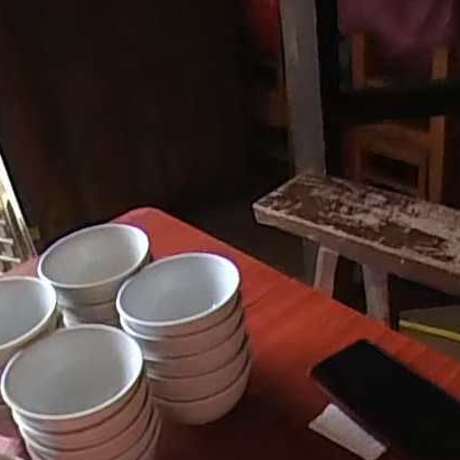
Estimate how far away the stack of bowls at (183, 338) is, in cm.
56.1
